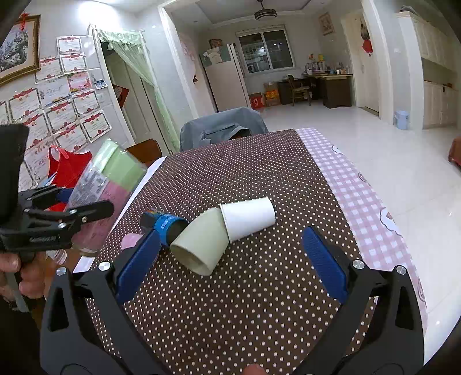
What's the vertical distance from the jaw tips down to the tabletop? The drop is 16.1cm.
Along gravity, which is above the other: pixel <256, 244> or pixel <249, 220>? Pixel <249, 220> is higher.
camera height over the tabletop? It's 25.8cm up.
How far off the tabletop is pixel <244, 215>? It's 5.4cm up.
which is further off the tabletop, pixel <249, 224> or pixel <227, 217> Pixel <227, 217> is higher.
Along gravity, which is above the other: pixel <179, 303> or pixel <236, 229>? It's pixel <236, 229>.
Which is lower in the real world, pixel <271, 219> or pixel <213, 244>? Pixel <271, 219> is lower.
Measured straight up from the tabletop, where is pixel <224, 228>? Its height is 5.0cm.
